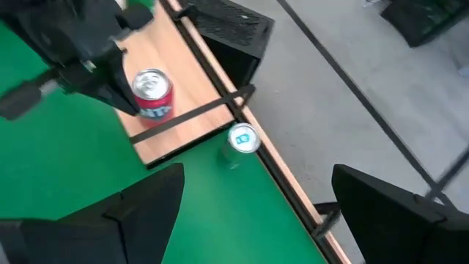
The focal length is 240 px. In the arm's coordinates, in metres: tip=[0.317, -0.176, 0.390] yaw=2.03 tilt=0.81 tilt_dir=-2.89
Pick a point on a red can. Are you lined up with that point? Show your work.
Red can: at (152, 85)
Spot straight below the gripper: (198, 225)
Error right in the image ≈ -0.094 m
Error up in the image ≈ 0.179 m
Image right, in the arm's axes = (cos(yaw), sin(yaw)) = (cos(2.03), sin(2.03)) = (-0.443, 0.896)
Image up, in the arm's axes = (-sin(yaw), cos(yaw)) = (-0.896, -0.443)
Move = error right × image right + error up × image up = -0.094 × (-0.443, 0.896) + 0.179 × (-0.896, -0.443) = (-0.119, -0.164) m
Goal = tip + move = (0.317, -0.176) + (-0.119, -0.164) = (0.198, -0.340) m
Length of the move = √((-0.119)² + (-0.164)²) = 0.203 m
Lined up (within 0.02 m)? 0.203 ≥ 0.02, so no
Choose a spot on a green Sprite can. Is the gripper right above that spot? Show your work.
Green Sprite can: at (242, 144)
Spot straight below the gripper: (198, 225)
Error right in the image ≈ 0.053 m
Error up in the image ≈ 0.119 m
Image right, in the arm's axes = (cos(yaw), sin(yaw)) = (cos(2.03), sin(2.03)) = (-0.443, 0.896)
Image up, in the arm's axes = (-sin(yaw), cos(yaw)) = (-0.896, -0.443)
Move = error right × image right + error up × image up = 0.053 × (-0.443, 0.896) + 0.119 × (-0.896, -0.443) = (-0.130, -0.005) m
Goal = tip + move = (0.317, -0.176) + (-0.130, -0.005) = (0.187, -0.181) m
Length of the move = √((-0.130)² + (-0.005)²) = 0.130 m
Lined up (within 0.02 m)? 0.130 ≥ 0.02, so no
